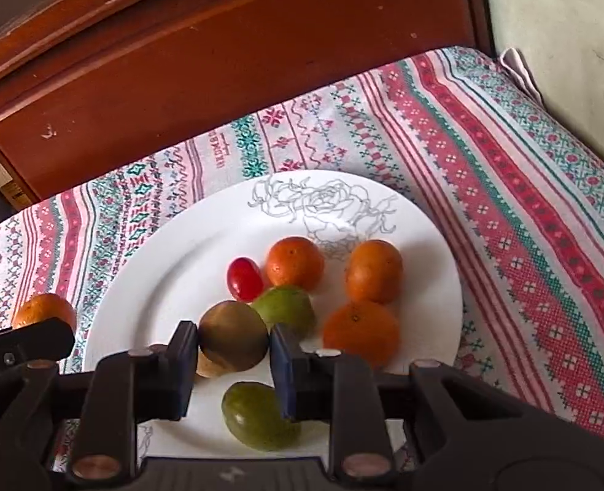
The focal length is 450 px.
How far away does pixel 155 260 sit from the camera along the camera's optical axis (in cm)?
28.2

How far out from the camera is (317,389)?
3.85 inches

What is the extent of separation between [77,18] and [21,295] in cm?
22.6

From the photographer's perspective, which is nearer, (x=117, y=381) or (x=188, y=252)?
(x=117, y=381)

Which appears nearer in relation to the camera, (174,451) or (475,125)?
(174,451)

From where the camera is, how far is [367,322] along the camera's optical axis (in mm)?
190

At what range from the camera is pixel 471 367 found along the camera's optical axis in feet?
0.617

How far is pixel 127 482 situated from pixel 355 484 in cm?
3.1

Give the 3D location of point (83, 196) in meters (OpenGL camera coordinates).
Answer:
(-0.185, 0.041, -0.356)

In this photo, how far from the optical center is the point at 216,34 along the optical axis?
31.1 cm

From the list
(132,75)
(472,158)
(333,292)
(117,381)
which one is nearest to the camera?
(117,381)

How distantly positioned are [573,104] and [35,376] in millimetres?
327

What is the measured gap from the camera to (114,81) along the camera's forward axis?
1.066 ft

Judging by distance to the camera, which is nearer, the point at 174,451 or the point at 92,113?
the point at 174,451

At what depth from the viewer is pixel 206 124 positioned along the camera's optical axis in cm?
36.5

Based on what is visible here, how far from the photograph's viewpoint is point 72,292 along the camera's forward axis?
0.989ft

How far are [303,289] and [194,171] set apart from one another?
0.169 m

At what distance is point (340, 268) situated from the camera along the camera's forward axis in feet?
0.808

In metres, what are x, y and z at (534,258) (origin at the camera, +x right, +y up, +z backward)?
(0.118, -0.007, -0.210)

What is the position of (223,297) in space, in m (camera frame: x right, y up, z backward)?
(-0.044, -0.030, -0.255)

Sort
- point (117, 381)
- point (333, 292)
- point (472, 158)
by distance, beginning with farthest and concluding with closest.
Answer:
point (472, 158) → point (333, 292) → point (117, 381)

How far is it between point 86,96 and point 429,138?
26.9cm

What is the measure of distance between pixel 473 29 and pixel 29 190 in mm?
443
